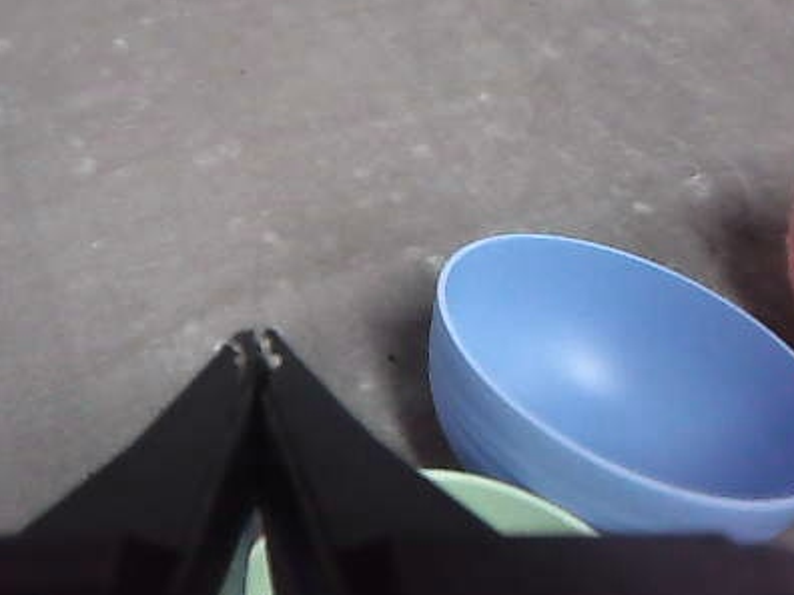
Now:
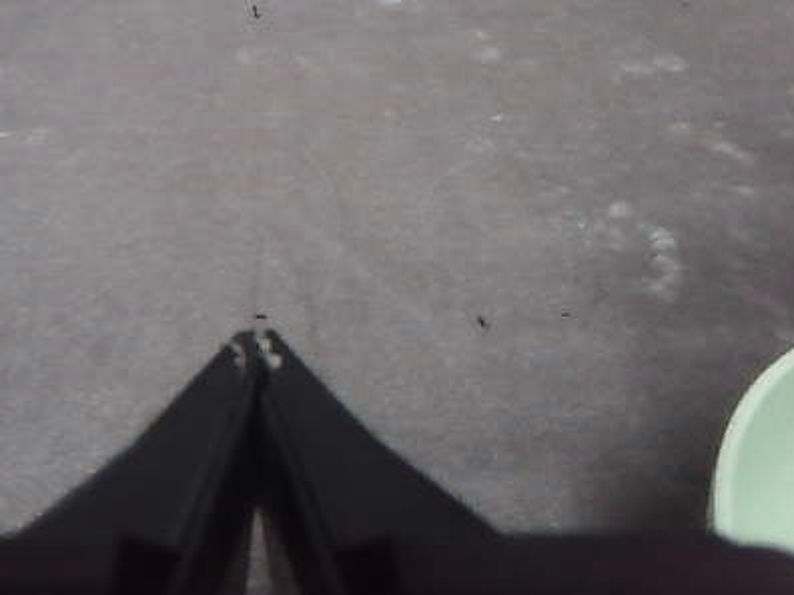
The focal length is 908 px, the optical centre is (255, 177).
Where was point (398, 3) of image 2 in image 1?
[0, 113]
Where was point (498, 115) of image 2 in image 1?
[95, 241]
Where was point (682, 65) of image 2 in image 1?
[239, 148]
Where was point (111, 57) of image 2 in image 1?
out of view
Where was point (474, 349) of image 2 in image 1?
hidden
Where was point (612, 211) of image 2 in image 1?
[186, 330]
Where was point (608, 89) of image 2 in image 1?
[183, 189]
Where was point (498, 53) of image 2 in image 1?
[93, 163]
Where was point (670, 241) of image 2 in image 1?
hidden
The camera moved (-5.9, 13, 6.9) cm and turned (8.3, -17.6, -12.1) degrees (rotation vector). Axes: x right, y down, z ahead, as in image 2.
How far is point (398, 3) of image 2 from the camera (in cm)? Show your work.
In image 1: (0, 113)
Lens distortion: small
With the camera's turn undone = (0, 113) rotated by (-8.3, 17.6, 12.1) degrees = (289, 224)
Parallax in y = 224 − 3 = 221 px
Pixels from centre = 224 − 177 = 47 px
Depth = (focal length × move down − pixels from centre × move ahead) ÷ parallax = (908 × 13 − 47 × 6.9) ÷ 221 = (11804 − 324.3) ÷ 221 = 11479.7 ÷ 221 = 51.9 cm
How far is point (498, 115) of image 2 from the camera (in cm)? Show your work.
In image 1: (95, 241)
Lens distortion: small
With the camera's turn undone = (95, 241) rotated by (-8.3, 17.6, 12.1) degrees = (350, 368)
Parallax in y = 368 − 115 = 253 px
Pixels from centre = 368 − 177 = 191 px
Depth = (focal length × move down − pixels from centre × move ahead) ÷ parallax = (908 × 13 − 191 × 6.9) ÷ 253 = (11804 − 1317.9) ÷ 253 = 10486.1 ÷ 253 = 41.4 cm
